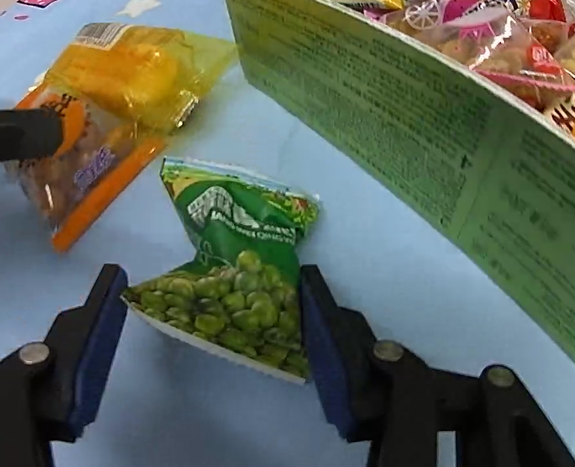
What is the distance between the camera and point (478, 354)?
0.396 feet

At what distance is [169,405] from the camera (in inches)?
4.70

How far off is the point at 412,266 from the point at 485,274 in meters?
0.029

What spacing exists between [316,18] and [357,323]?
0.319ft

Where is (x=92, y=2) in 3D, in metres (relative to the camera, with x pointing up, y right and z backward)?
(0.214, -0.176, -0.297)

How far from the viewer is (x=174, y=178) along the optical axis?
0.421ft

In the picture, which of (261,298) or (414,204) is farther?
(414,204)

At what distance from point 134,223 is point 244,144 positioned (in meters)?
0.060

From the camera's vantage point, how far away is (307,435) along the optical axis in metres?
0.113

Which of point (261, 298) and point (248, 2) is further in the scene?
point (248, 2)

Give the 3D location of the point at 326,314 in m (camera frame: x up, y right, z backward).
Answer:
(-0.020, 0.010, -0.097)

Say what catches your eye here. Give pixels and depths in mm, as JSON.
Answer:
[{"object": "green pea packet", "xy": [233, 279], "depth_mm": 109}, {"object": "green box", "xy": [475, 153], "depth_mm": 106}]

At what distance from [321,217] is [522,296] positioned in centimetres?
8.2

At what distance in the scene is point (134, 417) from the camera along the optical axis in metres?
0.117

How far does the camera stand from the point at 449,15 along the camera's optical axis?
134 millimetres

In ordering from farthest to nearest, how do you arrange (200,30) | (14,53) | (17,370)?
(14,53)
(200,30)
(17,370)

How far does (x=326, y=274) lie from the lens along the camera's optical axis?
0.141m

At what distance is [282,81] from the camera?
6.75 inches
